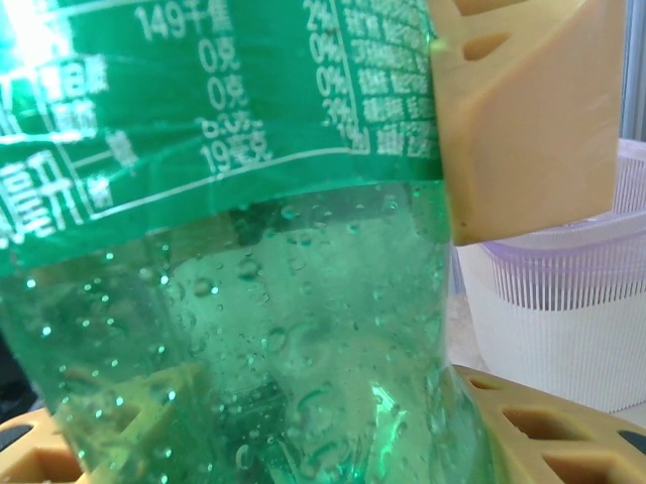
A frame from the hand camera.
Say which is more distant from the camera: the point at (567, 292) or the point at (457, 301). The point at (457, 301) is more distant.
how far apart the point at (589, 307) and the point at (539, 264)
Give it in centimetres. Estimated: 7.9 centimetres.
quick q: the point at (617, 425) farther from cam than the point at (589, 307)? No.
